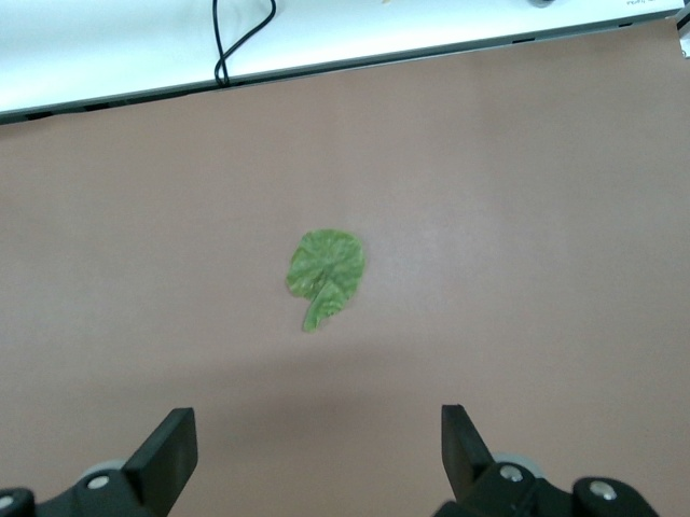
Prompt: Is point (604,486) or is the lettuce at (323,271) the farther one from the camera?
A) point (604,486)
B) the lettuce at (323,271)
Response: B

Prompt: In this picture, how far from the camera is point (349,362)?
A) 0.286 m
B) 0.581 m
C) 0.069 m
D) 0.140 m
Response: B

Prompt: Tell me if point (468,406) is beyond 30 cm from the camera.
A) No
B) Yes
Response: B

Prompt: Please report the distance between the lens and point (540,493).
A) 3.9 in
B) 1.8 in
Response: A

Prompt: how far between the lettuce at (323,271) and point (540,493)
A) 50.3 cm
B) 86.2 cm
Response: A

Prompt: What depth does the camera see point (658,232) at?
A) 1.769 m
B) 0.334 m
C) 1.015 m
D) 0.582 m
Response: D

